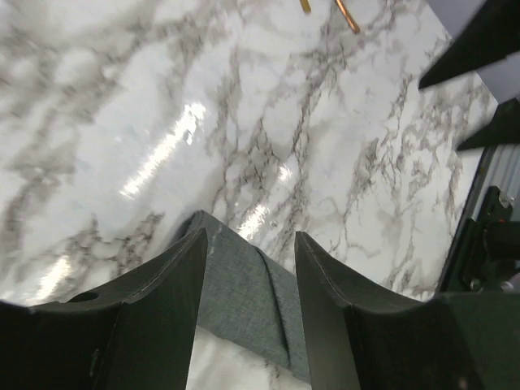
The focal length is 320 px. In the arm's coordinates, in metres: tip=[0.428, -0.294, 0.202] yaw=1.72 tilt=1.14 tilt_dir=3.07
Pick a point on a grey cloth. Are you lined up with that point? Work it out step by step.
Grey cloth: pixel (249, 301)
Going straight down, the gripper lands at: (179, 253)
Gap right in the image: about 0.064 m
Gap up in the image: about -0.044 m
Image right, in the arm's axes = (cos(yaw), sin(yaw)) = (cos(1.72), sin(1.72)) = (-0.149, 0.989)
Image up, in the arm's axes = (-sin(yaw), cos(yaw)) = (-0.989, -0.149)
Move = gap right * image right + gap up * image up = 0.064 * (-0.149, 0.989) + (-0.044) * (-0.989, -0.149) = (0.034, 0.070) m
New position = tip + move = (0.428, -0.294) + (0.034, 0.070) = (0.462, -0.224) m
Distance to move = sqrt(0.034^2 + 0.070^2) = 0.078 m
Lined up (within 0.02 m)? 0.078 >= 0.02, so no
